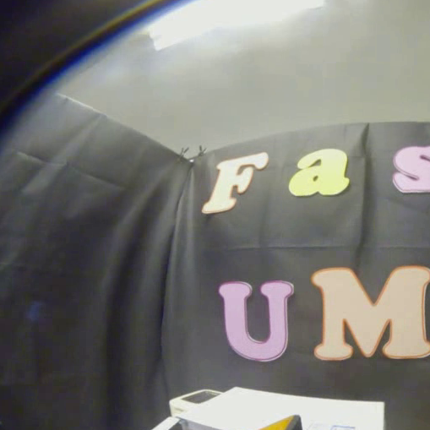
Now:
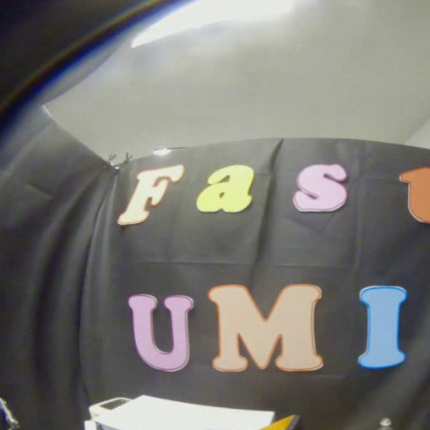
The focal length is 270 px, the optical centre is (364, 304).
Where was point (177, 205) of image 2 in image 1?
[268, 191]
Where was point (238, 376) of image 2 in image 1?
[342, 365]
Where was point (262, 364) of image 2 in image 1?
[368, 352]
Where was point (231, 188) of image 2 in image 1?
[324, 172]
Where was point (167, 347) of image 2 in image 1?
[262, 336]
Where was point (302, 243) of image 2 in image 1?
[408, 224]
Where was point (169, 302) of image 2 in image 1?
[266, 288]
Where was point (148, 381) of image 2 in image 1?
[241, 372]
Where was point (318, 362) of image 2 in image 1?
[427, 349]
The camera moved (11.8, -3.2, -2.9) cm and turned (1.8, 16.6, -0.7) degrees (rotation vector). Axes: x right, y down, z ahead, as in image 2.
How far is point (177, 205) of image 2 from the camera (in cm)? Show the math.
Match in image 1: (268, 191)
Lens distortion: too large to triangulate
Depth by eye ~ 78.1 cm
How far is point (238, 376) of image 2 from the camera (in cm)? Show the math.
Match in image 1: (342, 365)
Lens distortion: too large to triangulate
Depth by eye ~ 82.9 cm
